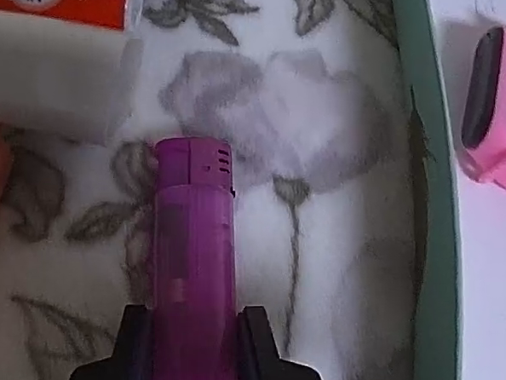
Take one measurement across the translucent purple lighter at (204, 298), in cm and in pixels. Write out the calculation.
Physical span ≈ 1.8 cm
Endpoints: (154, 299), (233, 298)
Apparent span = sqrt((233 - 154)^2 + (299 - 298)^2) = 79 px
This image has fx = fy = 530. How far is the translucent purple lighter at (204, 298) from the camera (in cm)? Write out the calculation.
Distance from the camera = focal length * physical span / apparent span = 530 * 1.8 / 79 = 12.1 cm
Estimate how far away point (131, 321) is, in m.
0.11
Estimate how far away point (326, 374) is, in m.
0.12
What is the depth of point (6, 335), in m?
0.12
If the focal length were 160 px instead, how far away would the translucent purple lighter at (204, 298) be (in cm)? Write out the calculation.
Distance from the camera = focal length * physical span / apparent span = 160 * 1.8 / 79 = 3.6 cm
